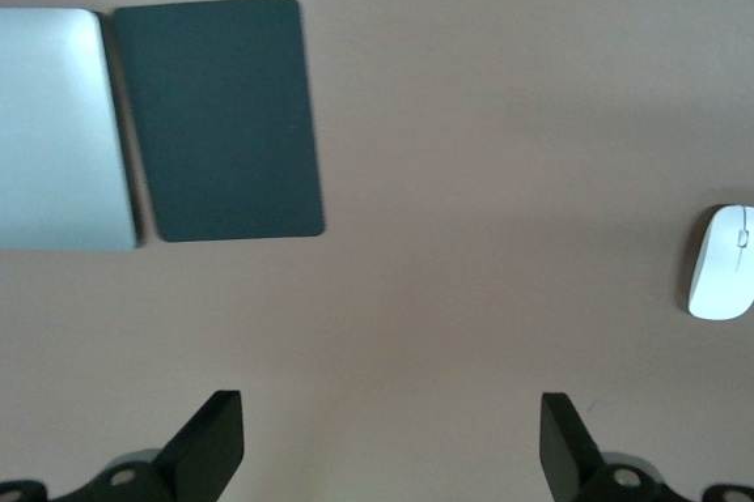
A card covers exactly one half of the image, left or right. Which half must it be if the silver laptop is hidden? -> Left.
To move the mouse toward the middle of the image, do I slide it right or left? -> Left.
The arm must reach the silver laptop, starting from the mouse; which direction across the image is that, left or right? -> Left.
